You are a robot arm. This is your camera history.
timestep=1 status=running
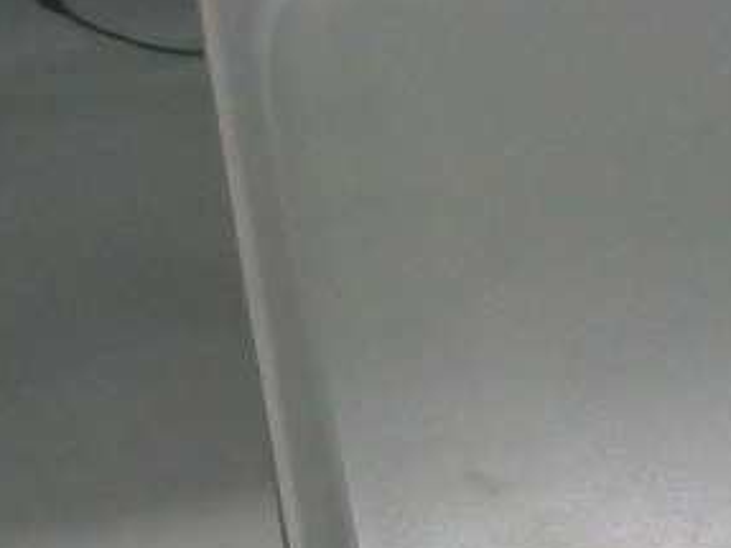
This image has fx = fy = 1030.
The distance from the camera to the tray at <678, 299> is 13 centimeters.
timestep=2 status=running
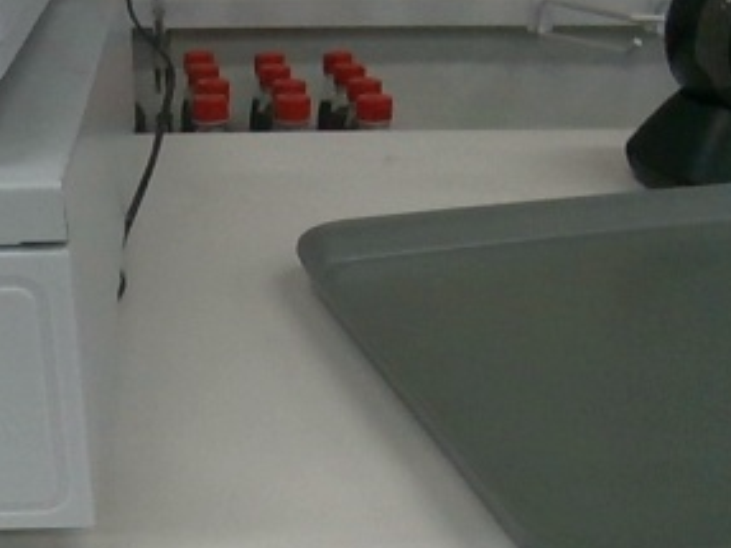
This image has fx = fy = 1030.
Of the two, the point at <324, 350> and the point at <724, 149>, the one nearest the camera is the point at <324, 350>.
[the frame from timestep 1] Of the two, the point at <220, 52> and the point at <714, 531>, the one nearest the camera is the point at <714, 531>.
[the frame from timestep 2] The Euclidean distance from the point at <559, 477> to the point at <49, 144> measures 18 centimeters.
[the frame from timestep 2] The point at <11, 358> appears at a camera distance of 24 centimeters.
